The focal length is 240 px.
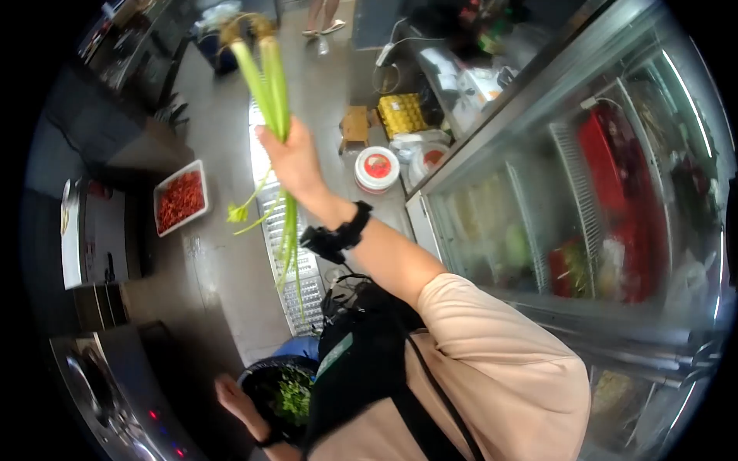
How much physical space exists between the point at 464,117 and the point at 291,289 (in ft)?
4.30

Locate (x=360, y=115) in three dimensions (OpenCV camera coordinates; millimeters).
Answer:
(-59, -718, 1368)

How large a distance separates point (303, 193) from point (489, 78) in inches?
24.30

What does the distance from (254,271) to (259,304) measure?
225 mm

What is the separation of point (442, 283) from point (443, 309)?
5.0 centimetres

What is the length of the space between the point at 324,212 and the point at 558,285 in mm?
720

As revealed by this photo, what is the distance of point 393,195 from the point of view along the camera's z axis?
5.114 feet

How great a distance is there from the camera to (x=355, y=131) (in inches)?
53.41

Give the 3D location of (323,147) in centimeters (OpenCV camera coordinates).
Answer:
(-33.0, -59.6, 162.0)

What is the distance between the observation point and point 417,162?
1228 mm

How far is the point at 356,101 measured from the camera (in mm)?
1328

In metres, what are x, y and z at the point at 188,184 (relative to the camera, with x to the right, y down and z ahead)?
(-1.330, -0.335, 1.349)

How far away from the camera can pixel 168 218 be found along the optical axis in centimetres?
129.2

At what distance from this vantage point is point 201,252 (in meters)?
1.42

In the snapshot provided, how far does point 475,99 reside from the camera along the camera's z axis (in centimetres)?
53.6

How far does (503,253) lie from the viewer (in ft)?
2.74

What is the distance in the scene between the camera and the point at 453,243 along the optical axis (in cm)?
107.7
